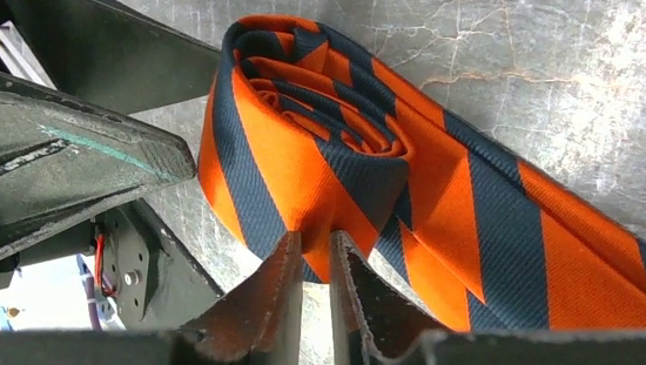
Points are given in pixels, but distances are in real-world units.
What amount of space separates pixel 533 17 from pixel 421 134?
0.146 feet

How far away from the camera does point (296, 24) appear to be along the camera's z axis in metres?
0.175

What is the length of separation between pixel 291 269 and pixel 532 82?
8.3cm

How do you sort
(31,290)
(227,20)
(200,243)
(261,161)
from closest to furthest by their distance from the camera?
(261,161), (227,20), (200,243), (31,290)

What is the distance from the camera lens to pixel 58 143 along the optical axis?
0.461 ft

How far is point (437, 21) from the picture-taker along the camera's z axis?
0.514 ft

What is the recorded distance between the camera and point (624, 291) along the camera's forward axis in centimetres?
12.0

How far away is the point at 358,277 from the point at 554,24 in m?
0.085

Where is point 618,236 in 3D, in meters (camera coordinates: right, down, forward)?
(0.072, 0.013, 0.124)

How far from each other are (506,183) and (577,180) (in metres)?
0.018

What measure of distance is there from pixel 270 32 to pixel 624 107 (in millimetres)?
105

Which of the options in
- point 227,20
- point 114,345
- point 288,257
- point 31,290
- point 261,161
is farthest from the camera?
point 31,290

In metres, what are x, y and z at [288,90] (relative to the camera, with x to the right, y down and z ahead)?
(-0.010, -0.028, 0.153)

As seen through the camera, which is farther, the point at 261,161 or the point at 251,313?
the point at 261,161

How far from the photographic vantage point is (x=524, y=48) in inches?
5.45

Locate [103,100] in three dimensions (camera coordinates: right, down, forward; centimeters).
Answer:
(-9.2, -3.5, 21.2)

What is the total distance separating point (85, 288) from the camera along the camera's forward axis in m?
0.456

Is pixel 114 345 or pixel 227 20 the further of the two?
pixel 227 20

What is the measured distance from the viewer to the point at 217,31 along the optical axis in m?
0.246

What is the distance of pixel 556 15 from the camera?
0.430 feet

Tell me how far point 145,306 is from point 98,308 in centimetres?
11.6

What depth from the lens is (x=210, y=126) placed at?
15.5cm

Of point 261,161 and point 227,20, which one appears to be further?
point 227,20
